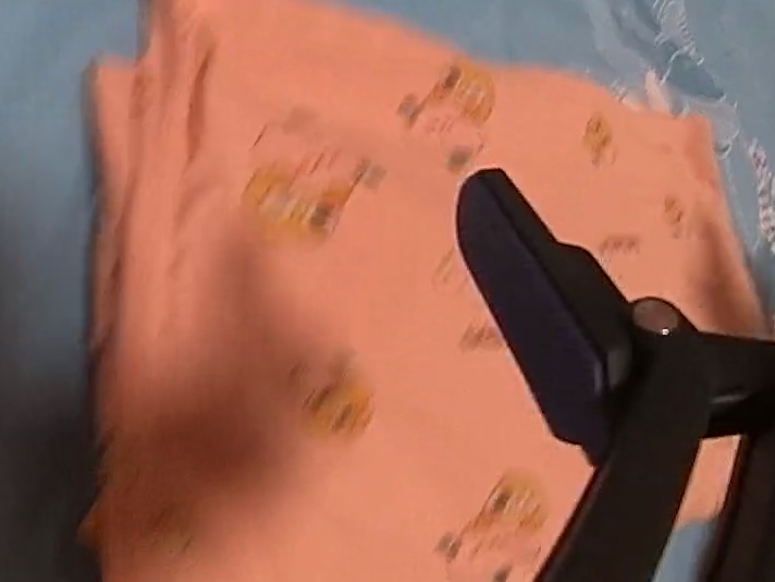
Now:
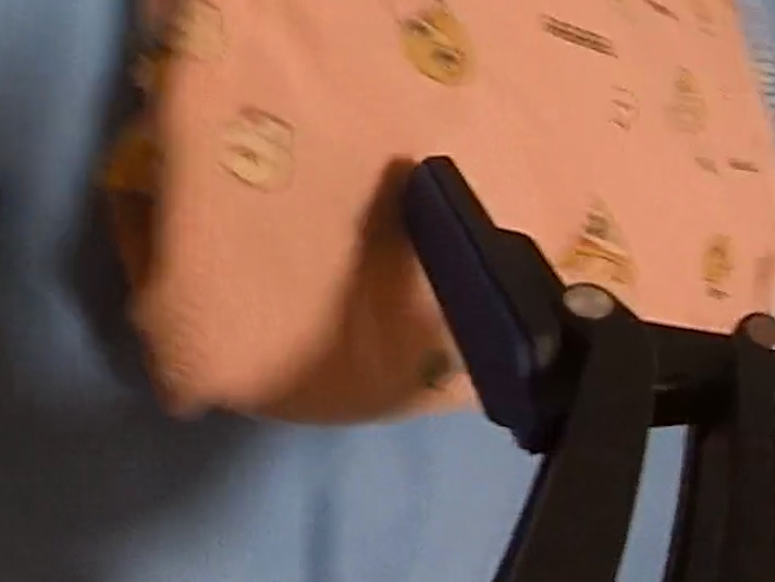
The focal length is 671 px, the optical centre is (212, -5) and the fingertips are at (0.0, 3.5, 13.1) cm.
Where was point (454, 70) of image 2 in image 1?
[357, 422]
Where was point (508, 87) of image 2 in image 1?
[415, 414]
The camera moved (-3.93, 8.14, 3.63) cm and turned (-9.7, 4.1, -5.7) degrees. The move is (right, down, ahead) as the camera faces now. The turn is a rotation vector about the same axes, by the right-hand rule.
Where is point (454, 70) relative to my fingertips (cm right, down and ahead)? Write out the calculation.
Same point in image 1: (357, 422)
Lens distortion: too large to triangulate
Depth by eye ≈ 14.9 cm
Right of the camera ≈ 5.7 cm
Down from the camera ≈ 1.8 cm
Offset = (right, down, depth) − fingertips = (5.7, 1.8, 14.9) − (0.0, 3.5, 13.1) = (5.7, -1.7, 1.8) cm
Would the fingertips close on that exact spot? no
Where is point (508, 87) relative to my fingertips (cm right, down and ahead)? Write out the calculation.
Same point in image 1: (415, 414)
Lens distortion: large, but it mostly cancels out here
Without the rotation = (415, 414) rotated by (9.7, -4.1, 5.7) degrees = (316, 278)
Disparity in x = 316 − 508 = -192 px
Pixels from centre = 316 − 212 = 104 px
Depth = (focal length × move right − pixels from centre × move ahead) / disparity = (671 × (-3.93) − 104 × 3.63) / (-192) = (-2637.03 − 377.52) / (-192) = -3014.55 / (-192) = 15.7 cm
Right of the camera ≈ 7.5 cm
Down from the camera ≈ 2.3 cm
Offset = (right, down, depth) − fingertips = (7.5, 2.3, 15.7) − (0.0, 3.5, 13.1) = (7.5, -1.2, 2.6) cm
Would the fingertips close on that exact spot? no
